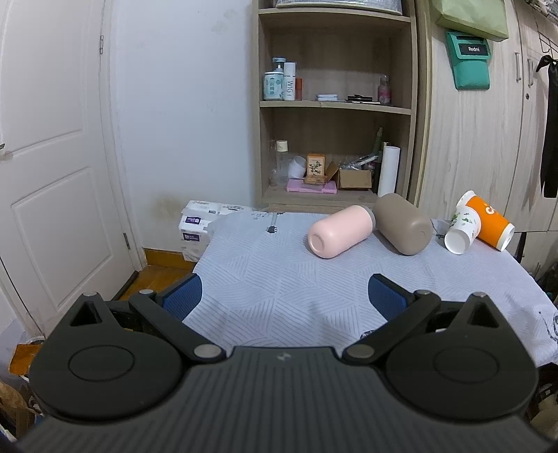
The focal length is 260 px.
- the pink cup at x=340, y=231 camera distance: 0.381 meters
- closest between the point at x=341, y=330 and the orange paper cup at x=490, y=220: The point at x=341, y=330
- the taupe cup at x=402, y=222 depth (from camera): 0.379 meters
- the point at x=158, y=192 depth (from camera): 1.290 meters
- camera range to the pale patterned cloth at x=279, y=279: 0.348 meters
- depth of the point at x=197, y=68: 1.004 meters
